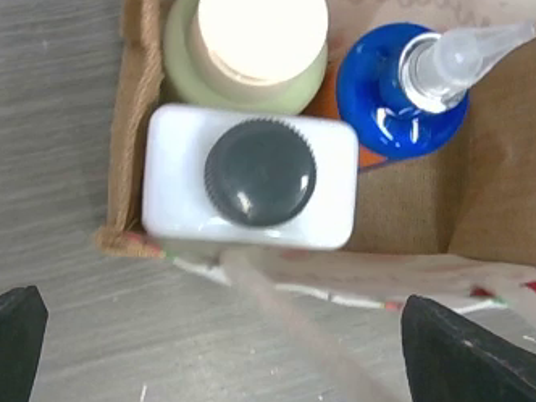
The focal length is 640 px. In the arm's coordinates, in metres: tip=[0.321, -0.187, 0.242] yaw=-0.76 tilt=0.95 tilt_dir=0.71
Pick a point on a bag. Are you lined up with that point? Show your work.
Bag: at (519, 202)
Spot straight below the gripper: (167, 283)
Gap right in the image: about 0.167 m
Gap up in the image: about 0.044 m
Image right, in the arm's axes = (cos(yaw), sin(yaw)) = (cos(-0.76), sin(-0.76)) = (0.725, -0.689)
Image up, in the arm's axes = (-sin(yaw), cos(yaw)) = (0.689, 0.725)
Move = gap right * image right + gap up * image up = 0.167 * (0.725, -0.689) + 0.044 * (0.689, 0.725) = (0.151, -0.083) m
Target = tip + move = (0.321, -0.187) + (0.151, -0.083) = (0.472, -0.270) m
Distance to move = sqrt(0.151^2 + (-0.083)^2) = 0.172 m
Lined up (within 0.02 m)? 0.172 >= 0.02, so no
